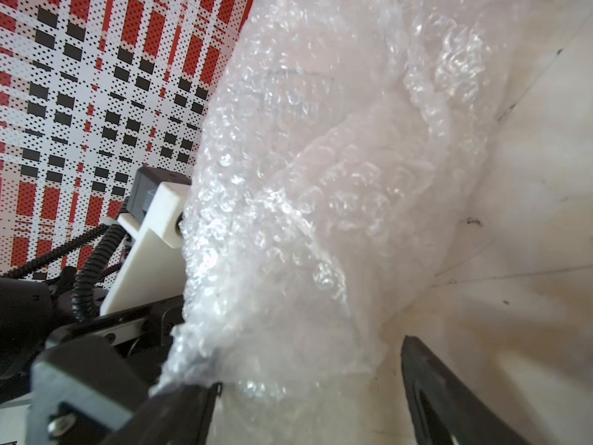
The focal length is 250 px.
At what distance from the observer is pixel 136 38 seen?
1.530 feet

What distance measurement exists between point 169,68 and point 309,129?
21.80 inches

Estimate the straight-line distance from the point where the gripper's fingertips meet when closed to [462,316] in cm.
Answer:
6.7

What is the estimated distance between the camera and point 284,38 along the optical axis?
4.02 inches

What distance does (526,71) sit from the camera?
0.095 m

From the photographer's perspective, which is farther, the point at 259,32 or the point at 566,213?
the point at 259,32

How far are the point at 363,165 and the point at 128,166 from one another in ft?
2.023

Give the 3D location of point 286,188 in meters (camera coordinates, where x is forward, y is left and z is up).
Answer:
(0.083, 0.003, 0.011)

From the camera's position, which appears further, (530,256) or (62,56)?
(62,56)

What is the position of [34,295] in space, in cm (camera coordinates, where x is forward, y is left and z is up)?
(16.4, 16.5, -4.3)

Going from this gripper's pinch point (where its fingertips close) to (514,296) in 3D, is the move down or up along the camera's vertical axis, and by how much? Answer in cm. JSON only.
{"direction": "up", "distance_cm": 2.4}

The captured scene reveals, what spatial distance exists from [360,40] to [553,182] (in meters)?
0.087

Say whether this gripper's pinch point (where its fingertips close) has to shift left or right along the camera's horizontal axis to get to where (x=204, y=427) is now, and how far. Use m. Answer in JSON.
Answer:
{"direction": "left", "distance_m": 0.033}

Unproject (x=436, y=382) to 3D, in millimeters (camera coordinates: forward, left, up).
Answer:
(73, -42, -44)

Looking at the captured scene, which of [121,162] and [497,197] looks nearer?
[497,197]

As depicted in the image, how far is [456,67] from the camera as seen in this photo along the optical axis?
96mm

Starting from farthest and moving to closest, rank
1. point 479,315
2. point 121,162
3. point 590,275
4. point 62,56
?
point 121,162 > point 62,56 > point 479,315 > point 590,275

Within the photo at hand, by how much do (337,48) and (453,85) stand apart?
4.8cm

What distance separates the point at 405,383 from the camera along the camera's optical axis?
9.0 cm

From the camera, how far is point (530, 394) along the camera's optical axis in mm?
82

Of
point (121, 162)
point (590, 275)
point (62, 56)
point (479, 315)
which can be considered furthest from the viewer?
point (121, 162)

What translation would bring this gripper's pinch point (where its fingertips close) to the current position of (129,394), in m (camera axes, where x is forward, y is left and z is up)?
(0.003, 0.069, -0.012)

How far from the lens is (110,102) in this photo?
0.493 meters

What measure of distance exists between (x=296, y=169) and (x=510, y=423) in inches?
4.34

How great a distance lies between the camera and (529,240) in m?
0.088

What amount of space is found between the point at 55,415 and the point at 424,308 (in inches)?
6.18

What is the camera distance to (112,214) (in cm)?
58.1
